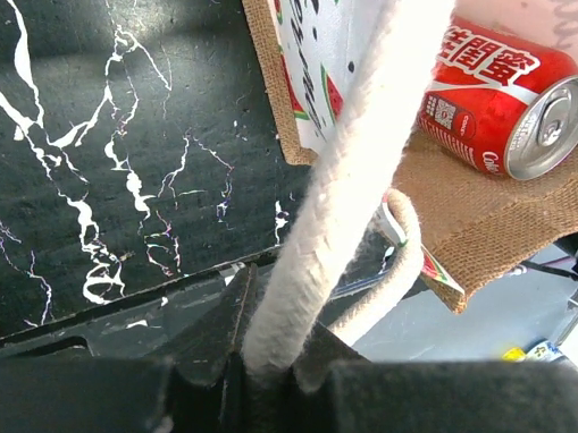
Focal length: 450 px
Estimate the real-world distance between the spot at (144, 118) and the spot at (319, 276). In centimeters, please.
20.3

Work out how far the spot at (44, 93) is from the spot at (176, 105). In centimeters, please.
6.6

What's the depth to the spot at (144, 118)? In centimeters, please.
24.1

